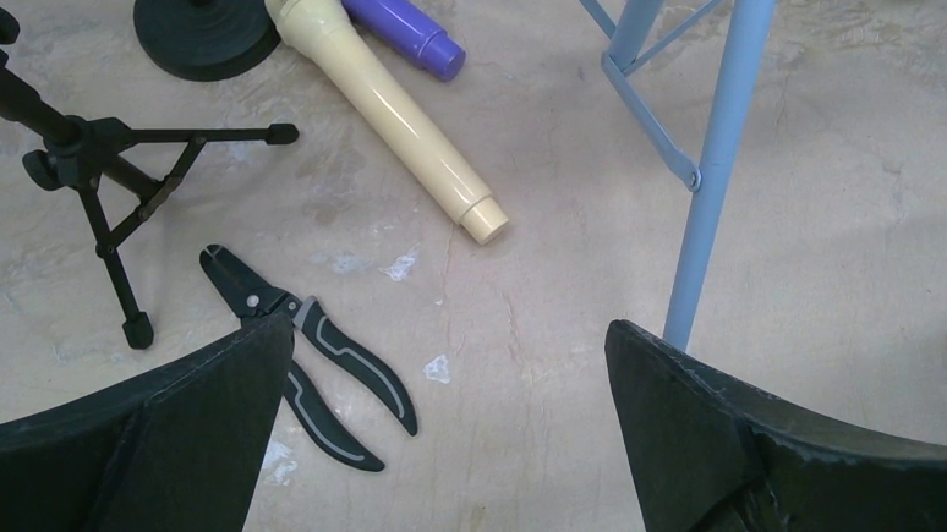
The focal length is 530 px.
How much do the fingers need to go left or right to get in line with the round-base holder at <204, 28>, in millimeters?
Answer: 186mm left
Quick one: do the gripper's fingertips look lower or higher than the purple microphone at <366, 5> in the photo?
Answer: lower
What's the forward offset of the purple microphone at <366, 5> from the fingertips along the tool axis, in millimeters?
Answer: 291mm
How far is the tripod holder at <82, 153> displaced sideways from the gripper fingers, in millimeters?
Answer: 193mm left
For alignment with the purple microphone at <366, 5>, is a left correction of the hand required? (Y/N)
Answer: Y
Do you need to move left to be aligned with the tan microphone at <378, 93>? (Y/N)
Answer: Y
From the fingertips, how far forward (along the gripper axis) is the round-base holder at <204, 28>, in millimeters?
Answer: 283mm
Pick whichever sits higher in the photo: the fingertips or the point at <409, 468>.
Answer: the fingertips
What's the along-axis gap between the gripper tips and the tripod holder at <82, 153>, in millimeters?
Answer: 130mm
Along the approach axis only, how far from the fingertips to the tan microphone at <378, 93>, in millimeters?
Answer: 220mm
